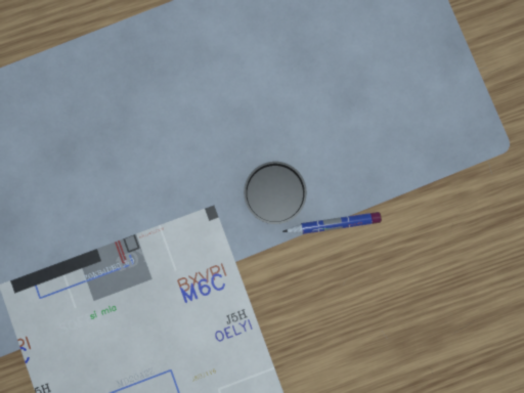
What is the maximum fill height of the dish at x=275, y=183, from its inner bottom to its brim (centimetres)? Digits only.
1.1
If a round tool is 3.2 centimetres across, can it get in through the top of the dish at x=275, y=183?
Yes
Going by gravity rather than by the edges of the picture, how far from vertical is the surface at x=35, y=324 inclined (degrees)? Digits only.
90
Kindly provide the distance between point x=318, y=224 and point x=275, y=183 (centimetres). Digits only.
5.5
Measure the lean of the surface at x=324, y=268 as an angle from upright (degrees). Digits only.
90
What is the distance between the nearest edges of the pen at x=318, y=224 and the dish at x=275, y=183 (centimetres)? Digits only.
0.6
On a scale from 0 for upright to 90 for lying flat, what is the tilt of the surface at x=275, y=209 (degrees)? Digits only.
90
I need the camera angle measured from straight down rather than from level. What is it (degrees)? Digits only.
5
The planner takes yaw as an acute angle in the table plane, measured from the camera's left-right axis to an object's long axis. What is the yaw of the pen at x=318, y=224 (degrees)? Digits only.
8
